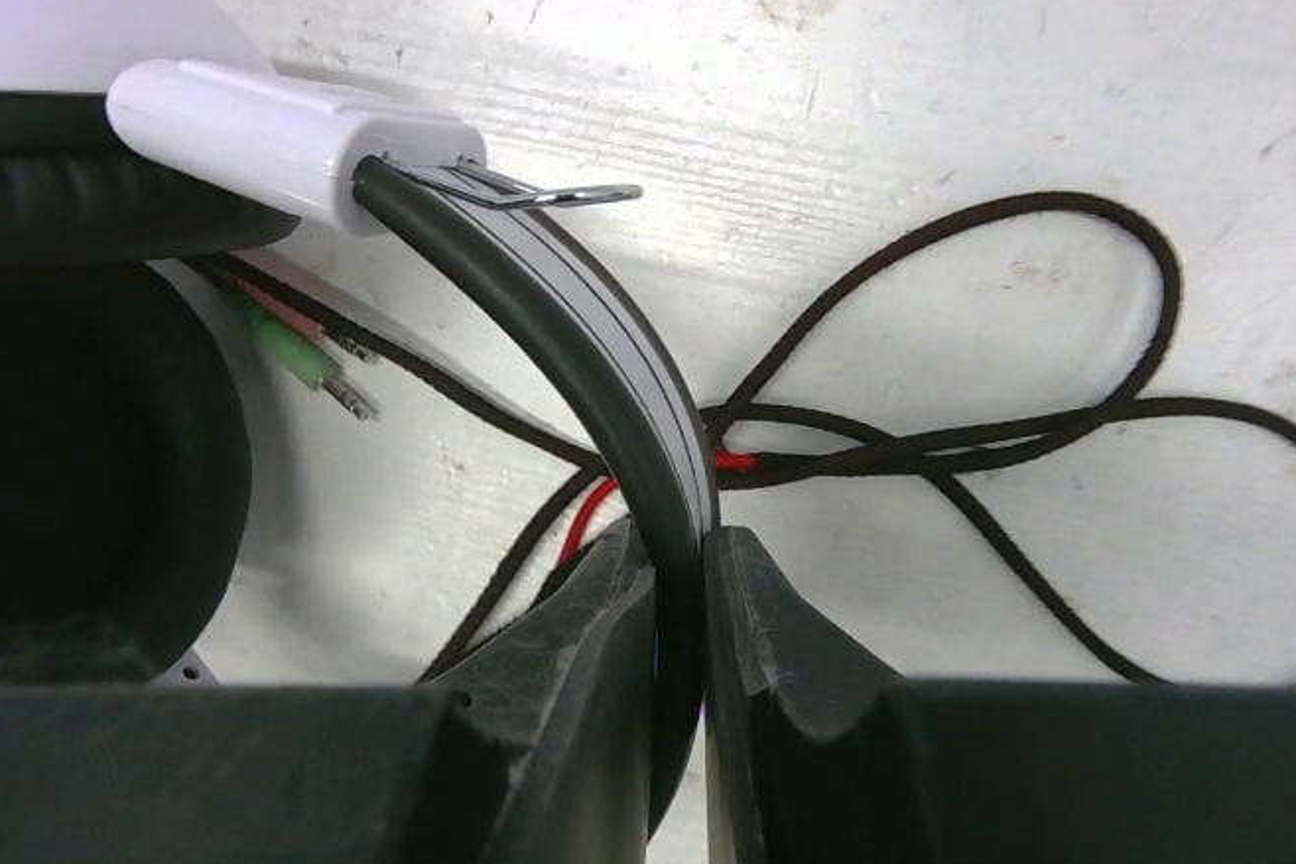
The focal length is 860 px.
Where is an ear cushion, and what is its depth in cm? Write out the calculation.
Pixel: (8, 185)
Edges: (81, 97), (81, 264)
Size in pixels = 264 - 97 = 167 px
Real size ~ 2.5 cm
Distance from the camera = focal length * real size / size in pixels = 860 * 2.5 / 167 = 12.9 cm
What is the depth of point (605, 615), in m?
0.10
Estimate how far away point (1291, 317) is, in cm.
19.5
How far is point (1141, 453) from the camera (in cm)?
20.3
